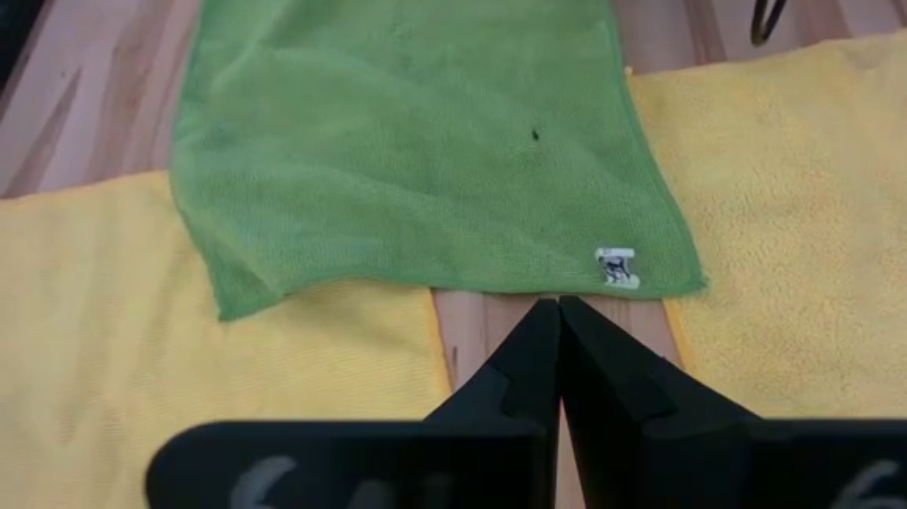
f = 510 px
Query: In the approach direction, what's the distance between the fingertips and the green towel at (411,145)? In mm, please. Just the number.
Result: 208
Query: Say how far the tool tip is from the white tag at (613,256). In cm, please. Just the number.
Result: 17.2
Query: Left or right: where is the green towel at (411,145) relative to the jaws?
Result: left
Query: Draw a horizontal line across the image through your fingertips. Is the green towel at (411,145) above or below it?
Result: above
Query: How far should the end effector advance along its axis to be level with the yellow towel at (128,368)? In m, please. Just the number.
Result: 0.126
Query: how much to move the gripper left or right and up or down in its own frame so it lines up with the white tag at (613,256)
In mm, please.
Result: right 47 and down 51
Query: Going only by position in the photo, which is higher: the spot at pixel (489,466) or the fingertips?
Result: the fingertips
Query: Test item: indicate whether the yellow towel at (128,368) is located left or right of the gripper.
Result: left
